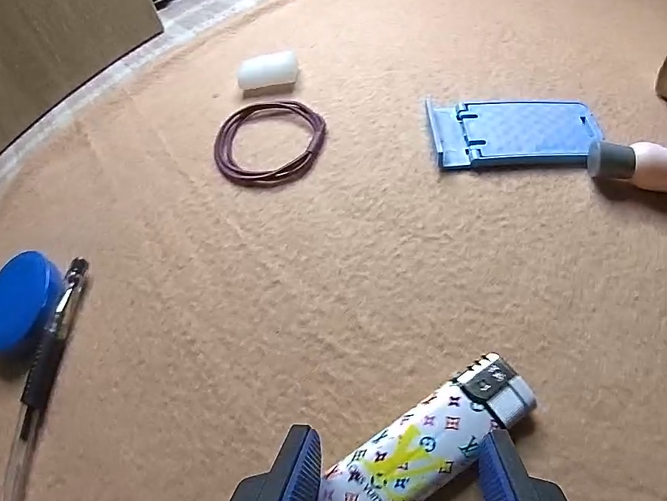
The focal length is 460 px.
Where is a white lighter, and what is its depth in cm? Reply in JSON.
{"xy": [419, 458], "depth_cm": 12.2}
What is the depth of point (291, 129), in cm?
19.3
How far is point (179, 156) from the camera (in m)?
0.191
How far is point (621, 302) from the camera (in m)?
0.151
